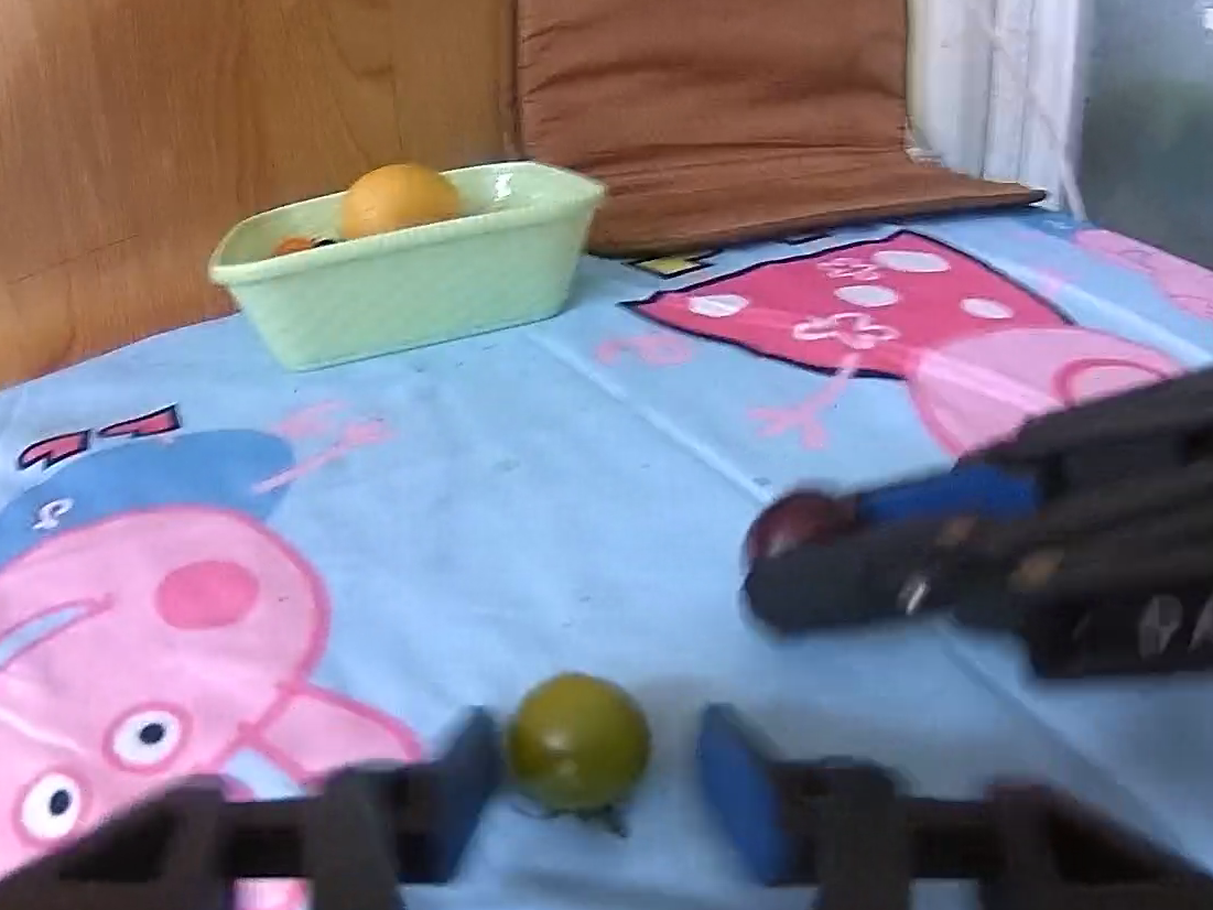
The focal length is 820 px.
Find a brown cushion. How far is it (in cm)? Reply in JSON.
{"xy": [716, 67], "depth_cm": 50.8}
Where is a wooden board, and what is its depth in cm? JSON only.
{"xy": [93, 34], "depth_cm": 31.6}
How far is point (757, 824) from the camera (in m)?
0.104
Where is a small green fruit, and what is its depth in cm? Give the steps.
Pixel: (576, 741)
Opposite edges: (549, 815), (604, 680)
Span in pixels = √((604 − 549)² + (815 − 680)²) = 146 px
Actual span ≈ 2.7 cm
Distance from the camera = focal length × actual span ÷ span in pixels = 820 × 2.7 ÷ 146 = 15.2 cm
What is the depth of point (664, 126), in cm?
51.5
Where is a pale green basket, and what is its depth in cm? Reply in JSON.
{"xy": [412, 264], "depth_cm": 30.0}
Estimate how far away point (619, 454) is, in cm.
24.8
